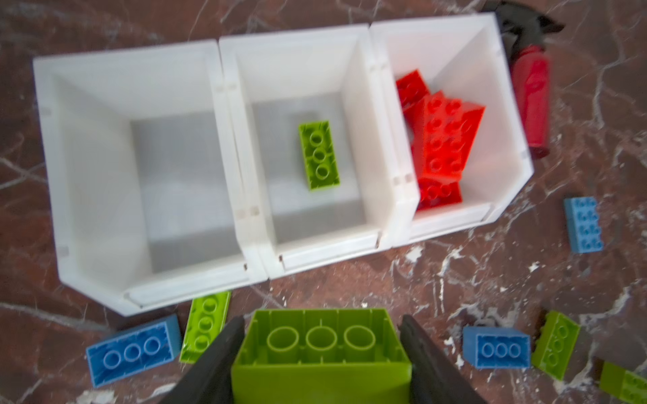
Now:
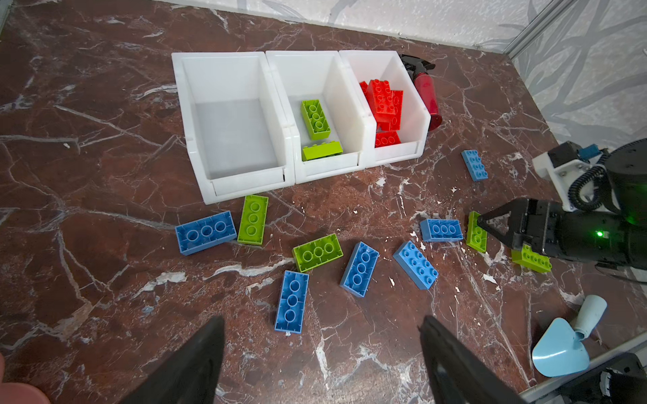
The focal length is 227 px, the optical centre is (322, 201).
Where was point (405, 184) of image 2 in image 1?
[454, 258]
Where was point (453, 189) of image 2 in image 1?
[532, 266]
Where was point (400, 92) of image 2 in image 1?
[480, 110]
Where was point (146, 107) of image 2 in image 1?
hidden
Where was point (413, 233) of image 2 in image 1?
[450, 340]
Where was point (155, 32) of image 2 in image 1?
out of view
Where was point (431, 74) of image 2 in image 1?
[549, 40]
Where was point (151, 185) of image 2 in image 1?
hidden
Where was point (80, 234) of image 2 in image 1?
out of view
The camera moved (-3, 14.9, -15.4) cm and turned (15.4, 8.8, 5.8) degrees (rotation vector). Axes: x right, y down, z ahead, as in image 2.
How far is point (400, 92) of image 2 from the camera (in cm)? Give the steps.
Match in image 1: (480, 110)
Lens distortion: small, but non-square pixels can throw off triangulation
Depth by eye ≈ 40.1 cm
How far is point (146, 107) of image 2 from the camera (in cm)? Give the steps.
Match in image 1: hidden, so can't triangulate
Depth by eye ≈ 33.9 cm
